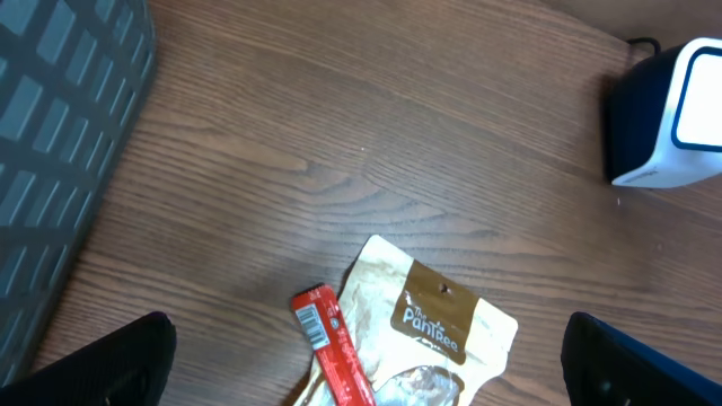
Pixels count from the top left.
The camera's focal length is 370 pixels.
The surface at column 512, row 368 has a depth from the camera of three hundred twenty-eight millimetres.
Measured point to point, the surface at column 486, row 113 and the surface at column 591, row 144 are one hundred twenty-two millimetres apart.
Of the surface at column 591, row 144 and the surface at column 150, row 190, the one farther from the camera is the surface at column 591, row 144.
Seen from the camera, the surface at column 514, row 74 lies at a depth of three hundred seventy-one millimetres.
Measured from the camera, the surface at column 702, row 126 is three hundred sixteen millimetres away.
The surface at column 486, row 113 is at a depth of three hundred fifty-eight millimetres.
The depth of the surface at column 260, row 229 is two hundred ninety-eight millimetres.
